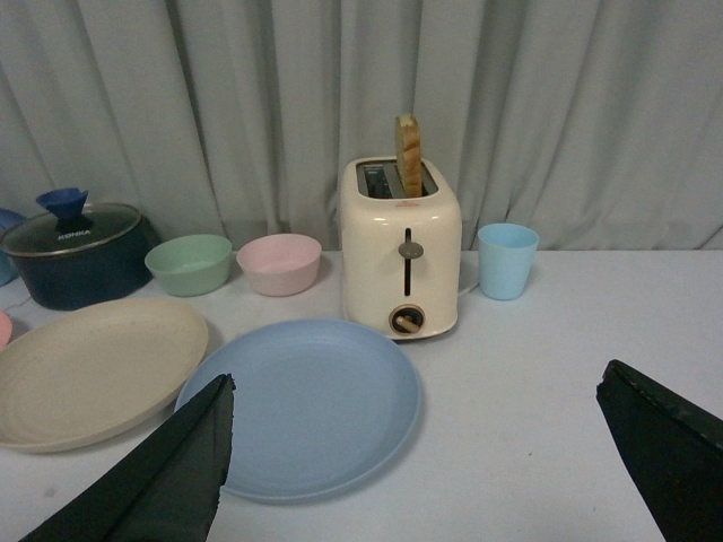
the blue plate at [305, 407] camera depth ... 43 centimeters.
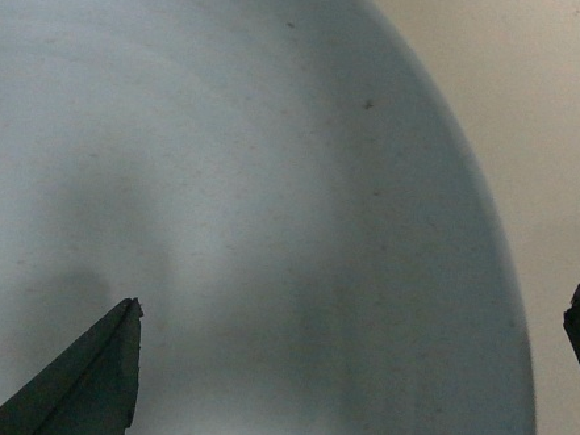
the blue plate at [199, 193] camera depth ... 11 centimeters.
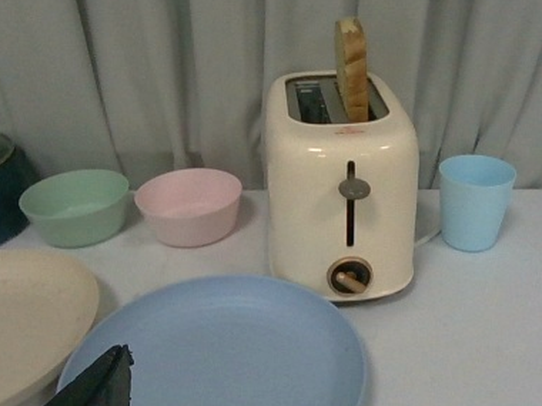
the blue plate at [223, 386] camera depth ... 43 centimeters.
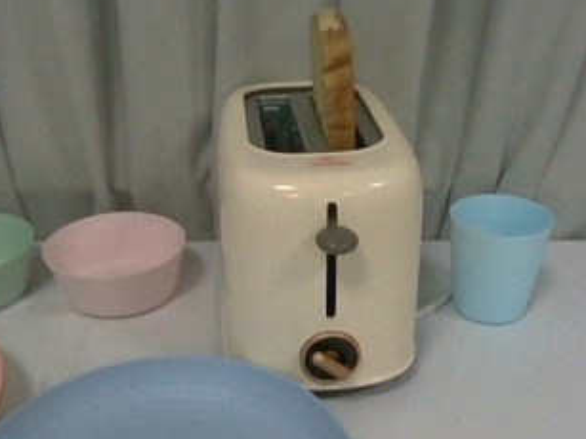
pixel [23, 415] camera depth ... 45 centimeters.
